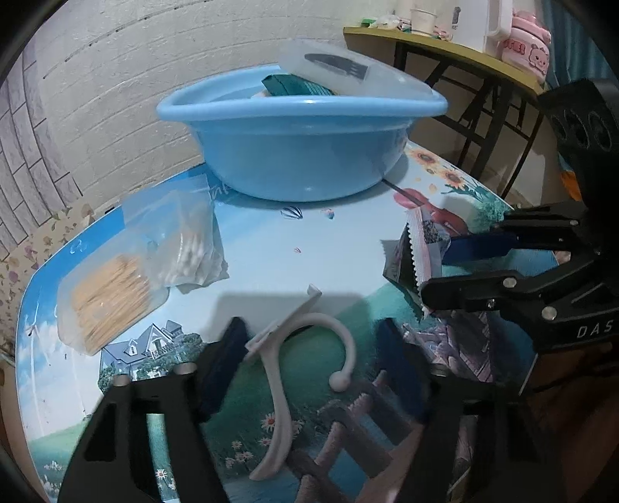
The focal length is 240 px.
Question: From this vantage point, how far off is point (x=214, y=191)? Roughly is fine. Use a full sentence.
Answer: Measured from the camera, point (x=214, y=191) is 21 cm away.

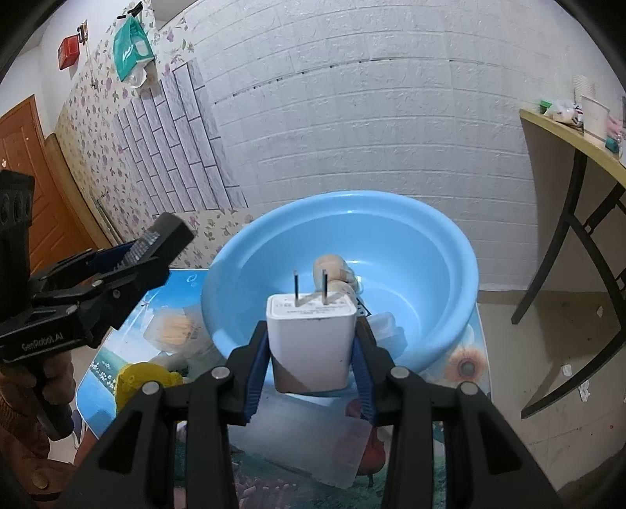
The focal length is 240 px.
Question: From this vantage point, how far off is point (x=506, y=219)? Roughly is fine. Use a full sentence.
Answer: Measured from the camera, point (x=506, y=219) is 54 cm away.

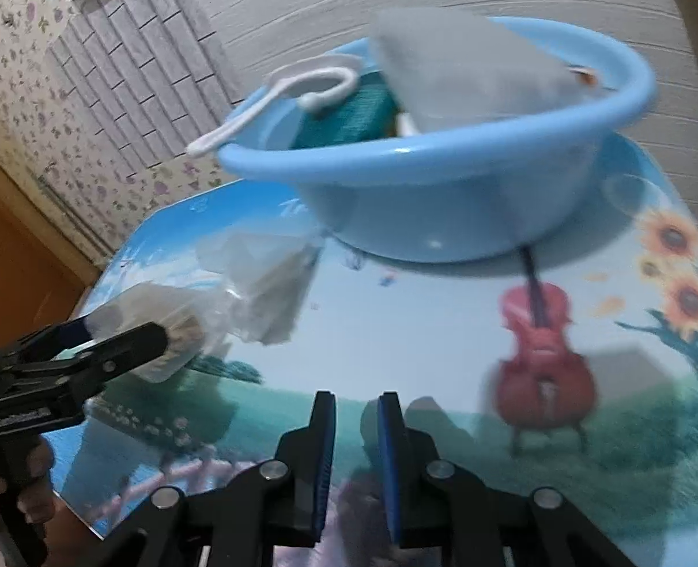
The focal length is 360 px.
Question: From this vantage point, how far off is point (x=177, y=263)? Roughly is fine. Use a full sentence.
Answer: Measured from the camera, point (x=177, y=263) is 30 cm away.

